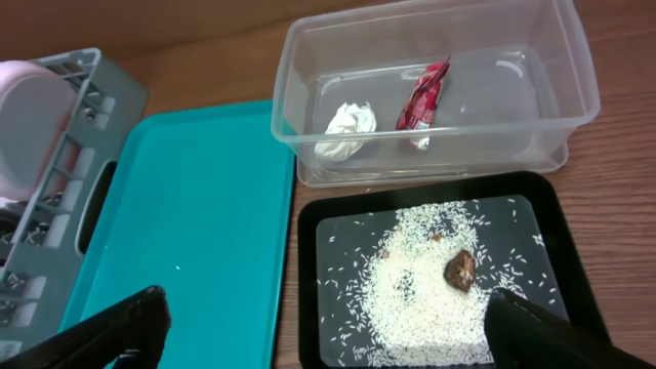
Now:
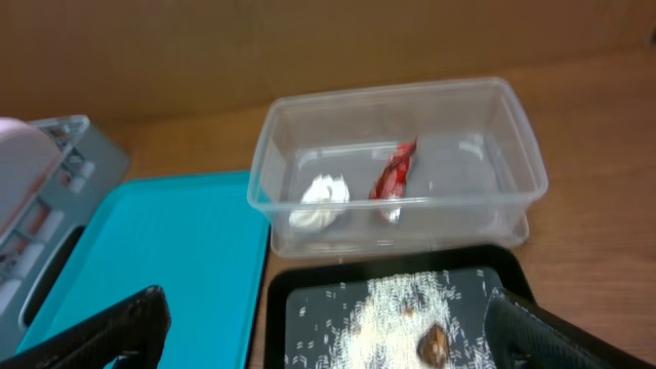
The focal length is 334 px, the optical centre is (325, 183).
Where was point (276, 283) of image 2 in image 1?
[305, 213]
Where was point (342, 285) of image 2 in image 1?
[370, 215]
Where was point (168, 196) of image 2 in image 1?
[191, 129]
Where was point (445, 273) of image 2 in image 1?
[474, 202]
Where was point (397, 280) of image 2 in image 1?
[425, 209]
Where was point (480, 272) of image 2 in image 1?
[511, 201]
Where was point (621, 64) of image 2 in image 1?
out of view
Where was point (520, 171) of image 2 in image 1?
[566, 92]
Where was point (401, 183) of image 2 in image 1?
[431, 109]
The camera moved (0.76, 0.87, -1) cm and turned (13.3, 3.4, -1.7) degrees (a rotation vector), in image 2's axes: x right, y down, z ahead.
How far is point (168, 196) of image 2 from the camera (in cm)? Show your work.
In image 1: (191, 129)
Lens distortion: small
Corrected for the turn = (191, 129) rotated by (-13.3, -3.4, 1.7) degrees = (170, 202)
Shift in y = 202 - 196 = 6 px, too small to triangulate
Depth ≈ 54.8 cm
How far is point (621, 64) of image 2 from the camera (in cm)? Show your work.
In image 1: out of view, so can't triangulate
Depth ≈ 55.0 cm
